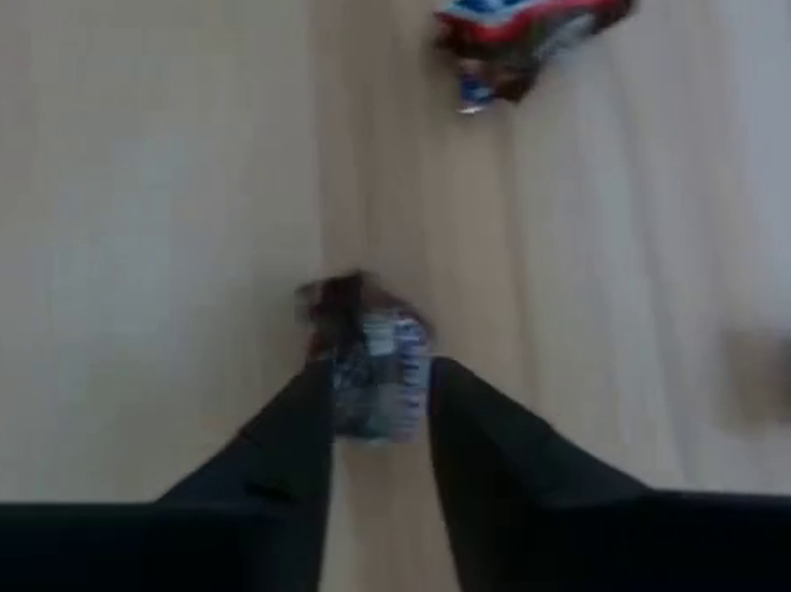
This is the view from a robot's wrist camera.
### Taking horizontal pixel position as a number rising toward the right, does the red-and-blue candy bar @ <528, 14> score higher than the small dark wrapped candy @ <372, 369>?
Yes

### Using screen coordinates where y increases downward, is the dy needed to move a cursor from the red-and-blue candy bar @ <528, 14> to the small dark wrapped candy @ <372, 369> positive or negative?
Positive

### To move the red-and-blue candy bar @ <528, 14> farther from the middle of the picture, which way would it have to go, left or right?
Right

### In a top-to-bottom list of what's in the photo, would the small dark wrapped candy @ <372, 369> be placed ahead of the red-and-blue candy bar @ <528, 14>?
No

